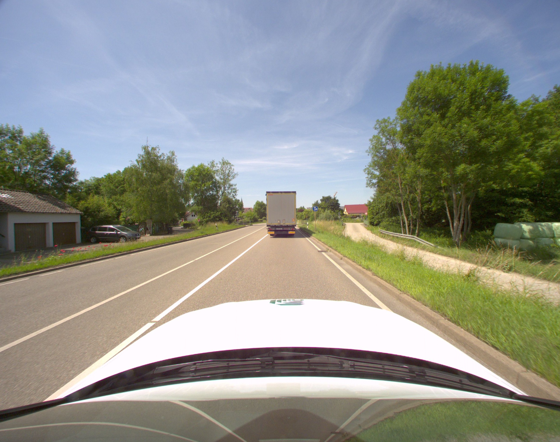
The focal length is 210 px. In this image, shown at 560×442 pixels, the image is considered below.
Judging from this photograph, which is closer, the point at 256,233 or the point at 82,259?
the point at 82,259

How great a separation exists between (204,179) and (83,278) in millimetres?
43055

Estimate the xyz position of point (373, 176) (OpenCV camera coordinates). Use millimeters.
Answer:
(9559, -4551, 22376)

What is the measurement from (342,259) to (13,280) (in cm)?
978

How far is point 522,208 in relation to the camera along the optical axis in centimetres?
2247

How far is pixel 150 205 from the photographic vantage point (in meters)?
30.1

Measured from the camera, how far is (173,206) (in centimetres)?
3189

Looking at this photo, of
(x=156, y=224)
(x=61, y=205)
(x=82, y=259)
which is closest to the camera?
(x=82, y=259)

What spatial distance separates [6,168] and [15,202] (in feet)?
34.1

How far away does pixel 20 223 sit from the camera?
16.0 meters

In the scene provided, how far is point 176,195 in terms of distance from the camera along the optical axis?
3096 cm

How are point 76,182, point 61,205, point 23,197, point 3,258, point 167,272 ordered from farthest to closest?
point 76,182
point 61,205
point 23,197
point 3,258
point 167,272

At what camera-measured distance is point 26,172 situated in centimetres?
2250

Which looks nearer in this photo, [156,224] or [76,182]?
[76,182]

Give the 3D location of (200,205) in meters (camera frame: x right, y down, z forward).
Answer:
(-20.52, -3.39, 51.28)

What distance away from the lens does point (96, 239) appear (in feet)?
68.2

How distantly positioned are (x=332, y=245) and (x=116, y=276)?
8.46 m

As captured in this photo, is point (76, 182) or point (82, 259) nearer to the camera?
point (82, 259)

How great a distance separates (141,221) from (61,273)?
27.4 meters

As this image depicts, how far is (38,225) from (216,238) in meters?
14.6

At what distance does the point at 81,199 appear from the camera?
74.2ft

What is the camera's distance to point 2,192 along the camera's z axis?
16.8 metres

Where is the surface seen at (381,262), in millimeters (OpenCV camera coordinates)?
(2813, 1221, 6057)
